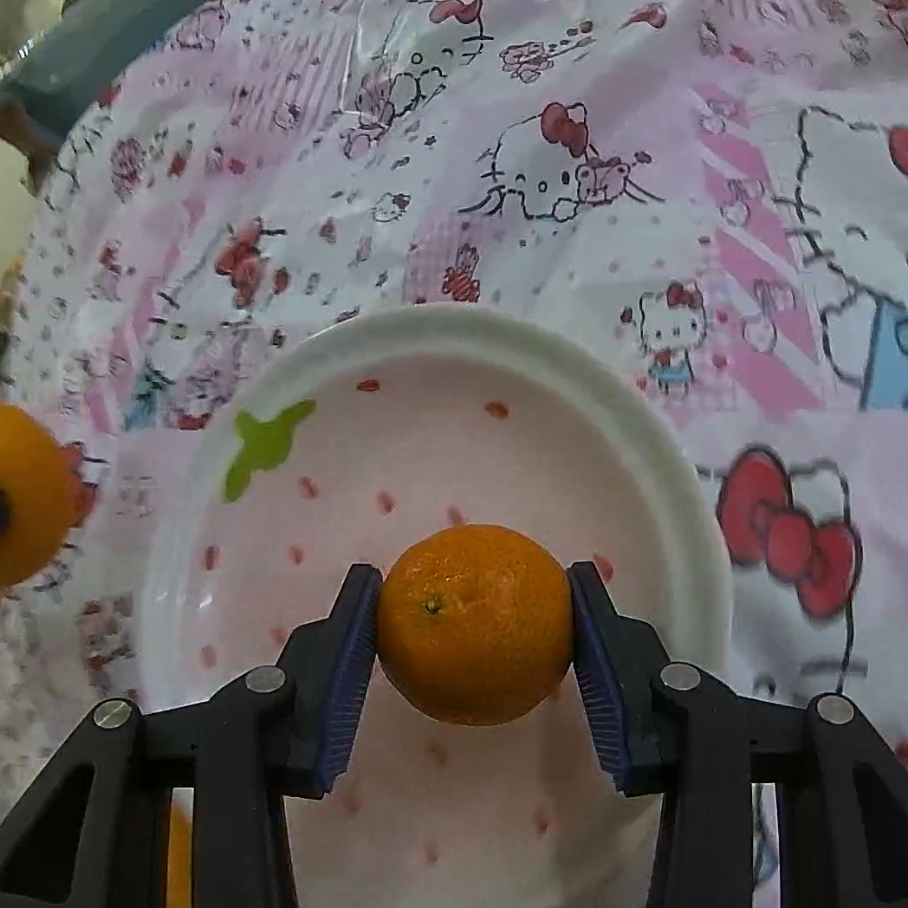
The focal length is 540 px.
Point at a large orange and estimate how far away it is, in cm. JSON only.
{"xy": [472, 603], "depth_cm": 9.8}
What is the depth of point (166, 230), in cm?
29.5
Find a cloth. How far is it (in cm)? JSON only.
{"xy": [838, 169], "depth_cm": 14.6}
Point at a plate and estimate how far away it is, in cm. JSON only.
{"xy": [405, 424], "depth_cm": 18.0}
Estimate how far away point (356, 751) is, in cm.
14.9
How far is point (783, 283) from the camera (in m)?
0.143
